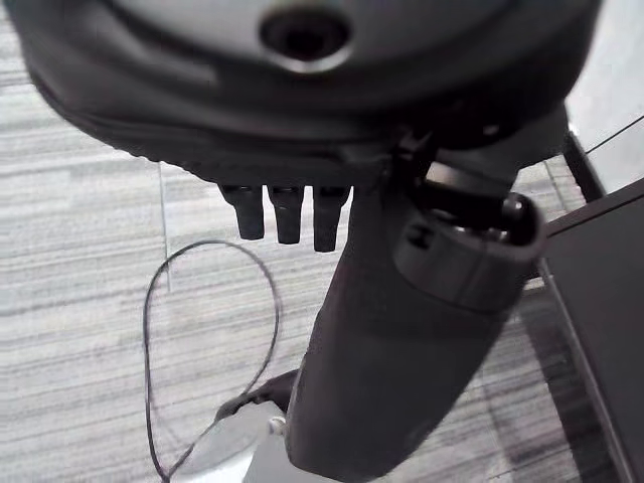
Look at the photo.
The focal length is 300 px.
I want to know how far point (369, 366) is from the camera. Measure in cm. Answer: Roughly 8.7 cm.
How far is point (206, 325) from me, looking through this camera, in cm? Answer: Roughly 57.8 cm.
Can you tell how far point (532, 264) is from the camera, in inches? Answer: Roughly 2.5 in.
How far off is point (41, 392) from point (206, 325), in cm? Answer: Roughly 28.8 cm.
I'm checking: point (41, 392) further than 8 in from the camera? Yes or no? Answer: Yes.
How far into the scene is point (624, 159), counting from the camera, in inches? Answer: Roughly 28.0 in.
